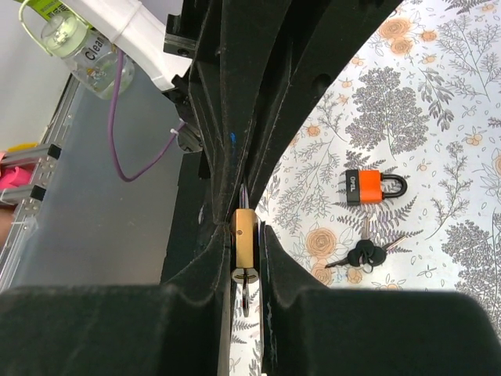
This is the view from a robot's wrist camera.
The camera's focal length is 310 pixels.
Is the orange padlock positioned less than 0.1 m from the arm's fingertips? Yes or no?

no

